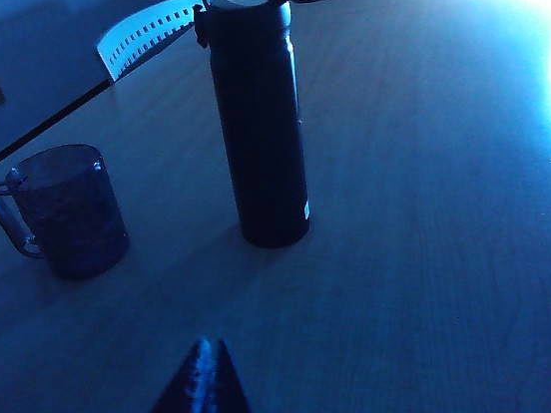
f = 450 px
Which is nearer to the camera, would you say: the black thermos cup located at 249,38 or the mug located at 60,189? black thermos cup
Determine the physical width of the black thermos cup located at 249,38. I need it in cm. 6
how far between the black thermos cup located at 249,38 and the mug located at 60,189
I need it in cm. 19
